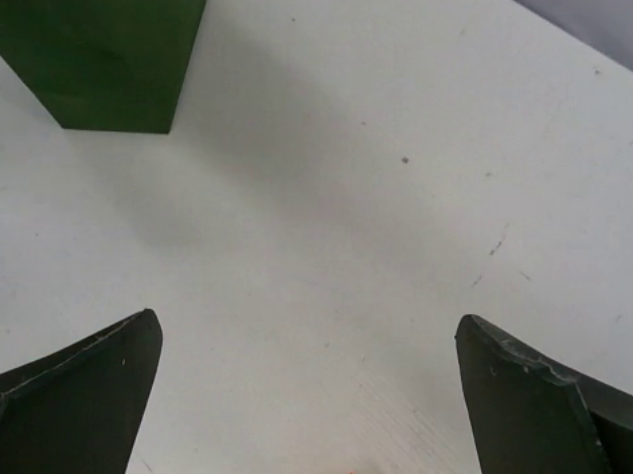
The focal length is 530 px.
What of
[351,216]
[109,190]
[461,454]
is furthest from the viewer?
[109,190]

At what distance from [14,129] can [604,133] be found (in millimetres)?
563

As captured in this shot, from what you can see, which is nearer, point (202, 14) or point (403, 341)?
point (403, 341)

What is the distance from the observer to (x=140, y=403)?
13.6 cm

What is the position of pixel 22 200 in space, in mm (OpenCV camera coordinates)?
(-274, -33, 496)

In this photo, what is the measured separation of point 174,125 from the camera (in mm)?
517

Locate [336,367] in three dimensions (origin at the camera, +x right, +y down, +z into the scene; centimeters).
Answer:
(1.6, 10.0, 39.9)

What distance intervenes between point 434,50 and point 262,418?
0.384 m

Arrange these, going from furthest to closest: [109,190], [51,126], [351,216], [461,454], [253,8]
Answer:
1. [253,8]
2. [51,126]
3. [109,190]
4. [351,216]
5. [461,454]

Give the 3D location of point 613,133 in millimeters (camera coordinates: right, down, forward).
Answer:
(265, -92, 466)

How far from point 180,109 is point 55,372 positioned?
460mm

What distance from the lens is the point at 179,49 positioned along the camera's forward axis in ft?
1.679

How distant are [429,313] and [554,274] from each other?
0.106 metres

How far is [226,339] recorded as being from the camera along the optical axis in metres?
0.417

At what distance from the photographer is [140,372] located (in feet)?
0.445

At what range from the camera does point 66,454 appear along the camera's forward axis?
9.7 cm

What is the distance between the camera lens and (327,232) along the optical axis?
0.450 m

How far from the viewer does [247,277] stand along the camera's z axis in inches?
17.28

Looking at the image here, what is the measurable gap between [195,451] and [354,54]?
0.395 metres

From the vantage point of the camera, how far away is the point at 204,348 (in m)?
0.415

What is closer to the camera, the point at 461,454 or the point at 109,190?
the point at 461,454

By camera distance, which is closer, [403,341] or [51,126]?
[403,341]

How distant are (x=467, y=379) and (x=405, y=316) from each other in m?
0.275
